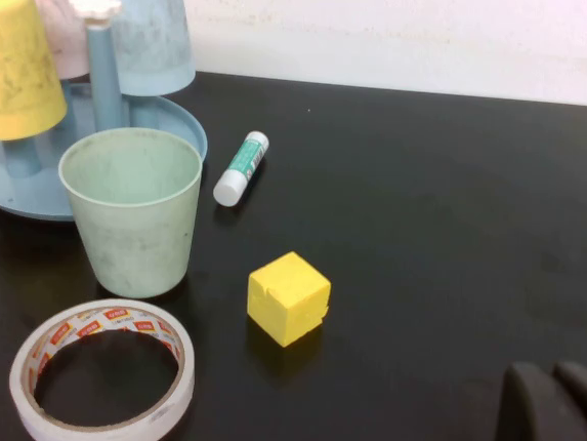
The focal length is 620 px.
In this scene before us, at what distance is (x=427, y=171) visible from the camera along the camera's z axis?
1.877 ft

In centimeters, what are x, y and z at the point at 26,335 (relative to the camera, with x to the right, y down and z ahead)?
(-16.3, 7.1, 38.0)

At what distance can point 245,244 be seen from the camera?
0.467m

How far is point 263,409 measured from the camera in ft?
1.159

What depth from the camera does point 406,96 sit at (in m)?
0.685

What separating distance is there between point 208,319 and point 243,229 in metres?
0.097

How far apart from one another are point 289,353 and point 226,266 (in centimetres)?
8.8

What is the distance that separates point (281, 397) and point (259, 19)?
44.6 cm

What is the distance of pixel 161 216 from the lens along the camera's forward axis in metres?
0.360

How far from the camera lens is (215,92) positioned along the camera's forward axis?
0.647 meters

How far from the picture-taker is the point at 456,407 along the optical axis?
37.1cm

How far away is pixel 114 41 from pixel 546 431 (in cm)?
42.9

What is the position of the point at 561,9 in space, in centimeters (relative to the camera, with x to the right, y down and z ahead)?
(28.0, -22.0, 65.8)

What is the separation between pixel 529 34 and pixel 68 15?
18.70 inches

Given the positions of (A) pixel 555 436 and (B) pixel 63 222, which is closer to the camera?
(A) pixel 555 436

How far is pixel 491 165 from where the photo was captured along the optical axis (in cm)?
59.1

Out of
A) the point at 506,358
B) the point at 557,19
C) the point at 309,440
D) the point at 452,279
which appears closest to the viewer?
the point at 309,440

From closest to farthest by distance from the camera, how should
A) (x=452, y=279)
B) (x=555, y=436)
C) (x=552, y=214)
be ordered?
1. (x=555, y=436)
2. (x=452, y=279)
3. (x=552, y=214)

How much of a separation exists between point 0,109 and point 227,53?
1.054 ft

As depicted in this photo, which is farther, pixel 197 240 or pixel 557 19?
pixel 557 19

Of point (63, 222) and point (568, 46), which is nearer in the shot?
point (63, 222)

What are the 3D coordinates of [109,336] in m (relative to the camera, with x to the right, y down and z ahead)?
(-0.114, 0.072, 0.384)

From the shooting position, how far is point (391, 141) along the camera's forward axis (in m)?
0.609
